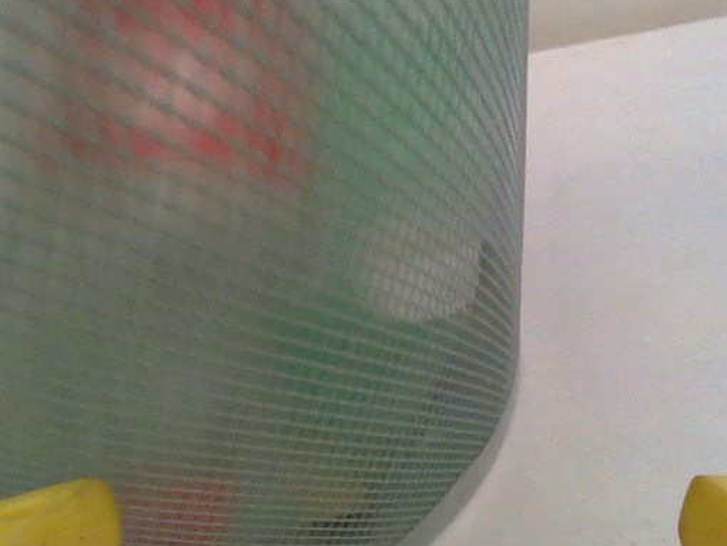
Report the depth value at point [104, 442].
About 9.9 centimeters.
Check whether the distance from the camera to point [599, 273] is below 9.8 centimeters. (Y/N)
N
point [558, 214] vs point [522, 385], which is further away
It's point [558, 214].
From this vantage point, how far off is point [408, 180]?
10.3 centimeters or so.
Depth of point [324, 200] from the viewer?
Somewhere near 9.4 centimeters.
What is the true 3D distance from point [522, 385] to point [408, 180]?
Somewhere around 13.3 centimeters.
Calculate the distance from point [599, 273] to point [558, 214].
Approximately 4.7 centimeters.
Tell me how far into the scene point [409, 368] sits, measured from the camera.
I'd say 12.7 centimeters.
